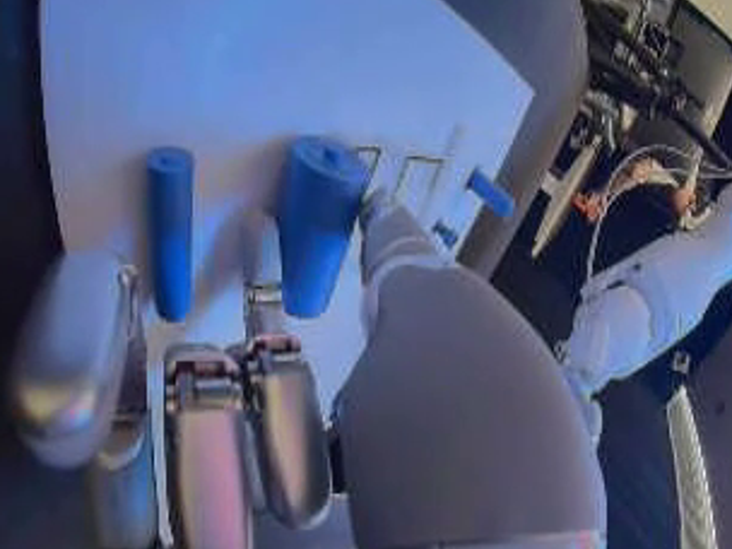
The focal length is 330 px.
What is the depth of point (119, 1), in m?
0.057
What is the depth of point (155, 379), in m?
0.137
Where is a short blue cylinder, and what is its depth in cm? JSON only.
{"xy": [169, 169], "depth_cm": 8.1}
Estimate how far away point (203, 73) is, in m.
0.085
